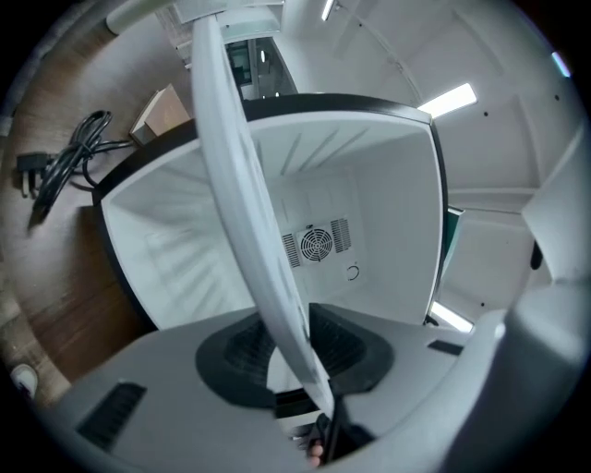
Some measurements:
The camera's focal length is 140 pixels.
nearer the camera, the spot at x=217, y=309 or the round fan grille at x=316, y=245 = The spot at x=217, y=309.
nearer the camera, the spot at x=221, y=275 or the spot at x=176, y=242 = The spot at x=176, y=242.
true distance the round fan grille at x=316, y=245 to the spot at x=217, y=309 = 0.261 m.
